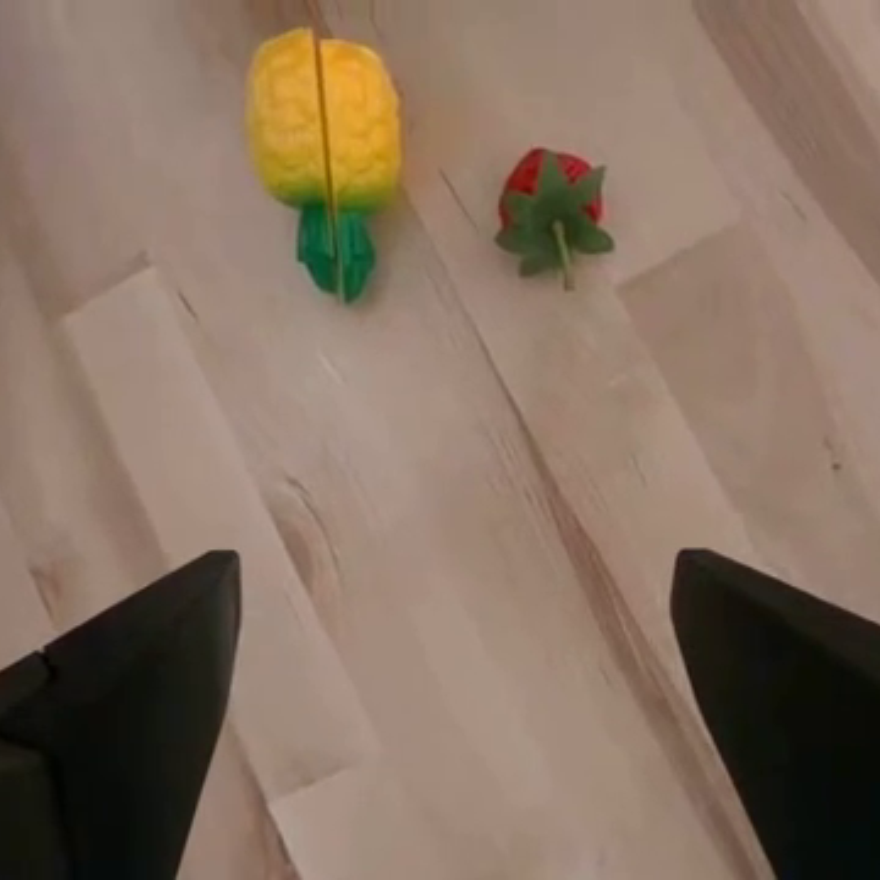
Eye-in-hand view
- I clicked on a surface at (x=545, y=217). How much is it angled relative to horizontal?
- 41 degrees
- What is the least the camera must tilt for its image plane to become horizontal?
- 6 degrees
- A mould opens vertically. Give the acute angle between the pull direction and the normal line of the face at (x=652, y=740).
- 0 degrees
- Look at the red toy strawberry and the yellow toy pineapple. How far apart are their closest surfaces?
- 0.03 m
